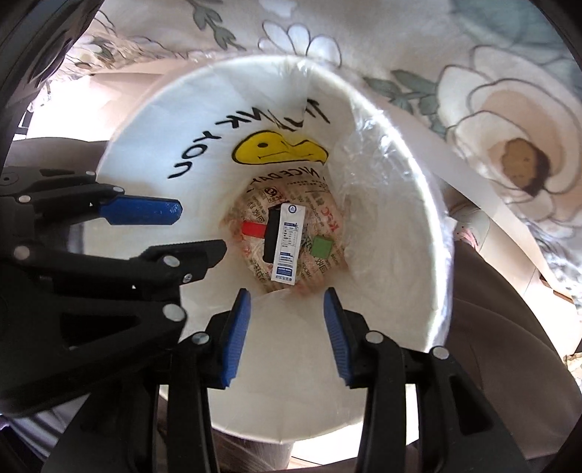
How far back from the lens is pixel x=339, y=137 (inches)? Just the number. Answer: 5.3
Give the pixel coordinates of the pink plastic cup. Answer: pink plastic cup not visible
At which pixel can you see a green block, and how far away, in inches? Answer: x=322, y=247, 13.9 inches
white bin visible? Yes or no? Answer: yes
Find the distance between pixel x=252, y=238 and the camera. In inches, please. Just the number. Answer: 15.2
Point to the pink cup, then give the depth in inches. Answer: not in frame
Estimate how far from the lens the red block is. In inches, please. Just the number. Answer: 15.2
